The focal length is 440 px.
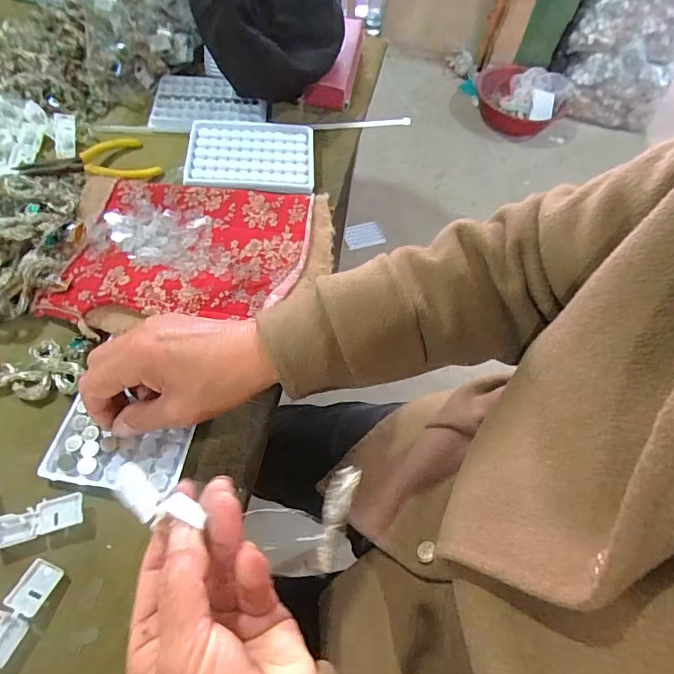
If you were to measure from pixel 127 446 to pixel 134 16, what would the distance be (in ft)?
1.517

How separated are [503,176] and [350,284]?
1515 mm

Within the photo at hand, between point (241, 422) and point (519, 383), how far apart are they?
19.9cm

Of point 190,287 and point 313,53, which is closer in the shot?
point 190,287

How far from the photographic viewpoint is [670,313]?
183 millimetres

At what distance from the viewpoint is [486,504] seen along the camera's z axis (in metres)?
0.237

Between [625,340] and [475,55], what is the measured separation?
2083 millimetres

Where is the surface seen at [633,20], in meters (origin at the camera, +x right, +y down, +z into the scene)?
(1.008, -1.076, 1.505)

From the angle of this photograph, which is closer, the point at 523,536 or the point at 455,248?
the point at 523,536

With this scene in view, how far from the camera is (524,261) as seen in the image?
0.291 m

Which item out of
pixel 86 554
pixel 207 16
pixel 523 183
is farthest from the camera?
pixel 523 183

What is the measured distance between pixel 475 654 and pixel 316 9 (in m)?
0.591

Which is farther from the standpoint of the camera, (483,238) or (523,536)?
(483,238)

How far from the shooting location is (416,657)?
30.2cm

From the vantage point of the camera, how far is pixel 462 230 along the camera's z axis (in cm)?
31.2

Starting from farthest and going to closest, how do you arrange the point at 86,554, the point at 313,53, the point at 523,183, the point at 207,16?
the point at 523,183, the point at 313,53, the point at 207,16, the point at 86,554

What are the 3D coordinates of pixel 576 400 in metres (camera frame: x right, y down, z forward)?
(0.113, 0.030, 0.208)

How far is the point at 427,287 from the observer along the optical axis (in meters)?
0.300

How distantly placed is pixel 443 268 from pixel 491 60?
1.921 m

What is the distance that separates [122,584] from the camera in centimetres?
27.6

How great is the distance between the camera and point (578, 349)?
0.213 m

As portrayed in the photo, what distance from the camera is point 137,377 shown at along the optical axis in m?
0.273

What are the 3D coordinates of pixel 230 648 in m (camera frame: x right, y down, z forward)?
(-0.046, 0.134, 0.190)
